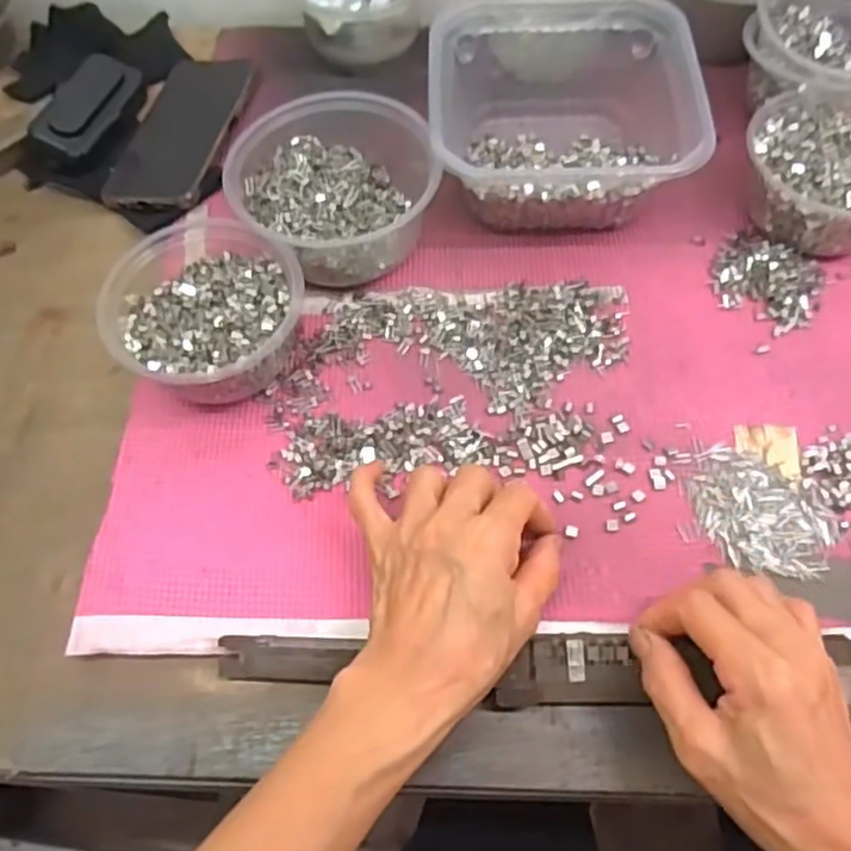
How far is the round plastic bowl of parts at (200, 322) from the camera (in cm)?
44.8
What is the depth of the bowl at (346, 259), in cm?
49.5
